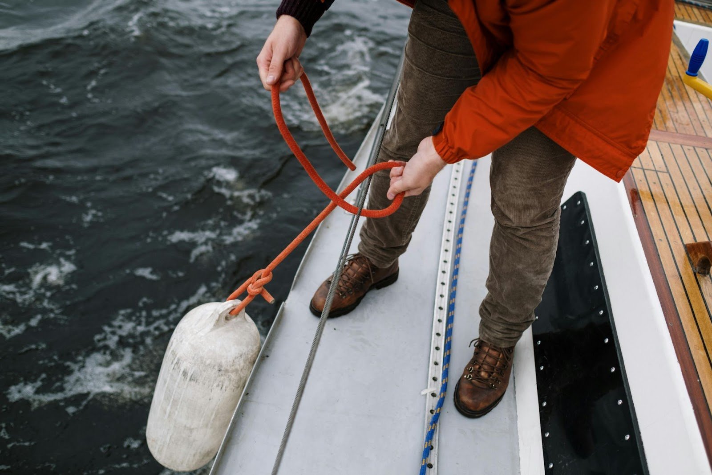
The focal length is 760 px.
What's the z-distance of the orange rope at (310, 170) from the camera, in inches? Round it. The orange rope at (310, 170) sits about 70 inches away.
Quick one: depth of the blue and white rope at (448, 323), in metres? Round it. Its depth is about 2.17 metres.
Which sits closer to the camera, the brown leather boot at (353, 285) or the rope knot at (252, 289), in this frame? the rope knot
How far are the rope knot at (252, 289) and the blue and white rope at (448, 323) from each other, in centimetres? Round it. Looks like 61 centimetres.
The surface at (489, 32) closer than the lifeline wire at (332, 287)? yes
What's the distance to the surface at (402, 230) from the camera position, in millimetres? It's roughly 2054 millimetres from the lens.
